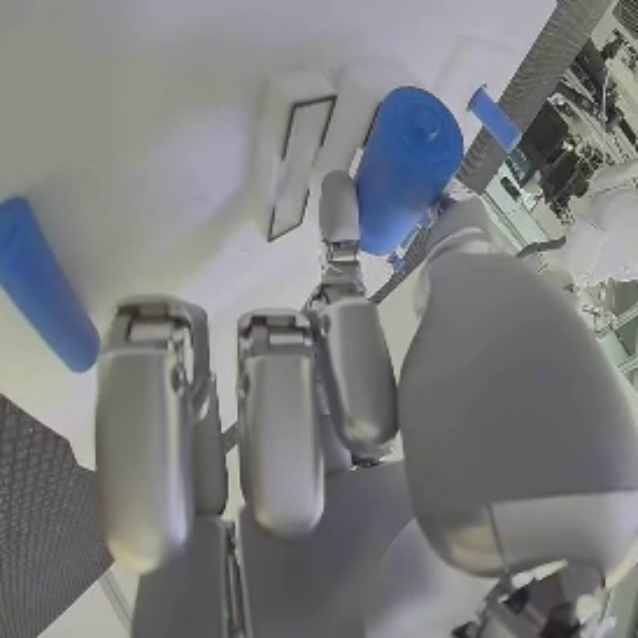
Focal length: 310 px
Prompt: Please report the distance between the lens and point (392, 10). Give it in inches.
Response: 3.6 inches

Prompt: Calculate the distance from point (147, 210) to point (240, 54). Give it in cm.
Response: 4.7 centimetres

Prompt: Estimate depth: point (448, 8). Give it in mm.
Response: 104 millimetres

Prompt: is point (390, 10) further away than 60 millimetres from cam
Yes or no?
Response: yes

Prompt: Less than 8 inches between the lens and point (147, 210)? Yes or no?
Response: yes

